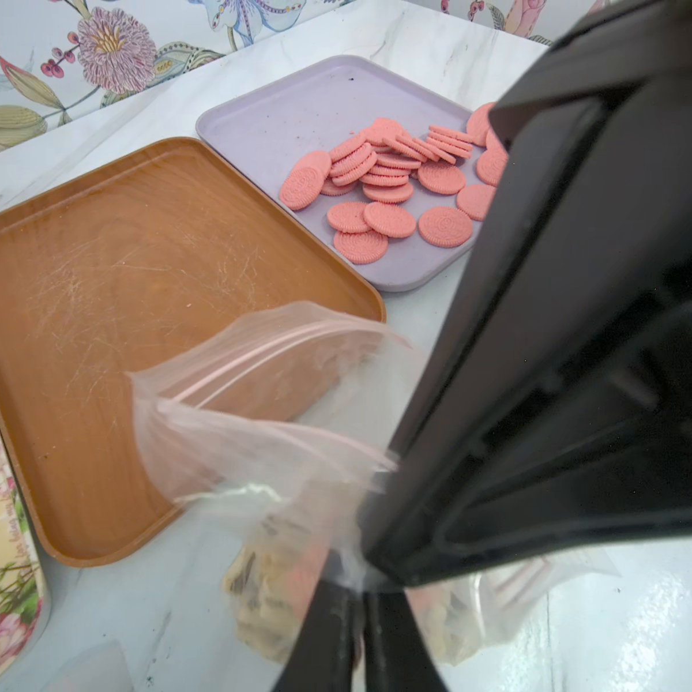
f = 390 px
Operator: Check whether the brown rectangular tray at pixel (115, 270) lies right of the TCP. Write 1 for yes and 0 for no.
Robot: 0
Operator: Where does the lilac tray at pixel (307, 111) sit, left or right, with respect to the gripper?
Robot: Left.
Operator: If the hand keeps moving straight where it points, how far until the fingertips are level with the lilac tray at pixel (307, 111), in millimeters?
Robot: 414mm.
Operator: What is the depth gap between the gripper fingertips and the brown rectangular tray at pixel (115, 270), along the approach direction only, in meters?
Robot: 0.226m.
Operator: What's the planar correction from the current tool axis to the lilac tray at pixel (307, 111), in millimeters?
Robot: 59mm left, 102mm up.
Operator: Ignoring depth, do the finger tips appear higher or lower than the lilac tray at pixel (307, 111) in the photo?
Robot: Lower.
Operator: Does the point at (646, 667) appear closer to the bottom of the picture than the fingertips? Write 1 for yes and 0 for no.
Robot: 1.
